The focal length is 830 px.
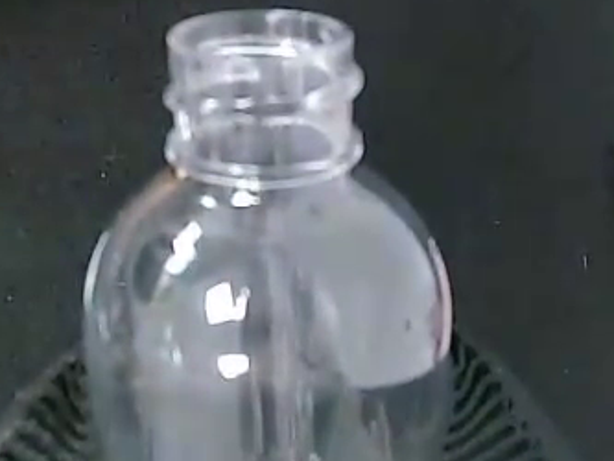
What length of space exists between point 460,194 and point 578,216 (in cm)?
4.0

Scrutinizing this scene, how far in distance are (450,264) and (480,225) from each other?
0.048ft

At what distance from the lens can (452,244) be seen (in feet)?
0.804

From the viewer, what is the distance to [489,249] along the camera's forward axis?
0.245 meters

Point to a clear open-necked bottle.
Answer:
(264, 273)

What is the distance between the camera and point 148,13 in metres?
0.229

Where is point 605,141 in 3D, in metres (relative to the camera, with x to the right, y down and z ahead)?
(0.093, -0.028, 0.257)

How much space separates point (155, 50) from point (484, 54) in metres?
0.097

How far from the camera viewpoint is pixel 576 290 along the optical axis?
25.1 centimetres

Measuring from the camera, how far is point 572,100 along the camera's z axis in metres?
0.255

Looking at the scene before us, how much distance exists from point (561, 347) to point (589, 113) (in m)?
0.073

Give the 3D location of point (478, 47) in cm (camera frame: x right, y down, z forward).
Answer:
(5.2, -5.6, 25.0)

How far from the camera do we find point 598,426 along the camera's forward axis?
25.0 cm

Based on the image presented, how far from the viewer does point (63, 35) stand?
0.223 m

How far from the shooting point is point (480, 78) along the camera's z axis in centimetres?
25.0
